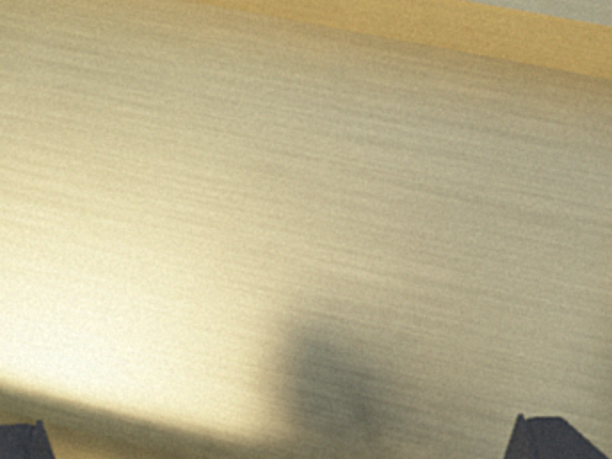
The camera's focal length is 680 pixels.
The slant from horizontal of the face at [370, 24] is 90 degrees.
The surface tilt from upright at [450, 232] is 90 degrees.
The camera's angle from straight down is 5 degrees.
